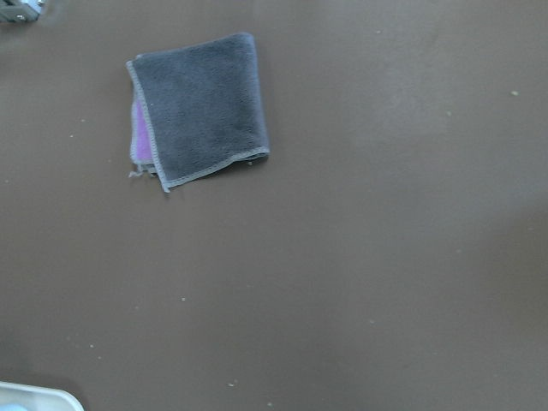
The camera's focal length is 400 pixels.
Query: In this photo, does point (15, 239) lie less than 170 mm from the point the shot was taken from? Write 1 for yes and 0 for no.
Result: 0
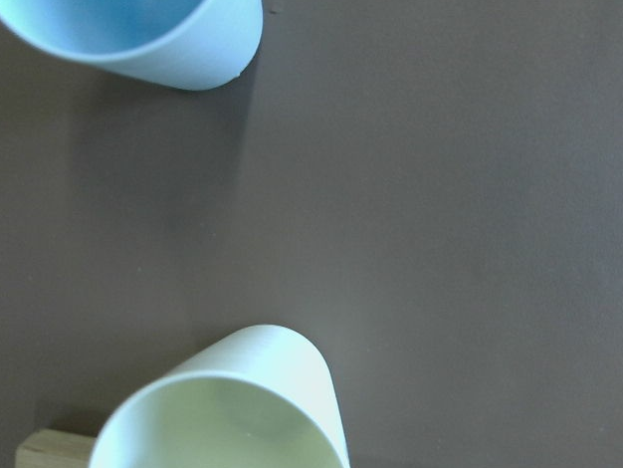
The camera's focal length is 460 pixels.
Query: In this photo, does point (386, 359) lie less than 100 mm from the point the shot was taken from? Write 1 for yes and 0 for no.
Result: 0
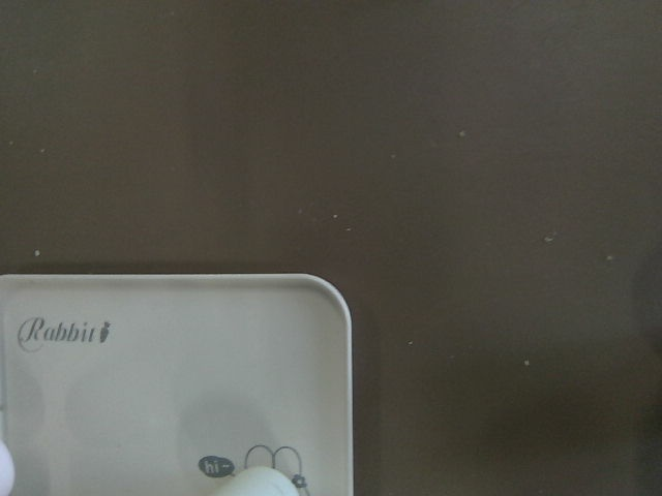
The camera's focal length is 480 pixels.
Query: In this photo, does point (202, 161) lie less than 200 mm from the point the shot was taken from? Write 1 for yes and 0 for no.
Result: 0
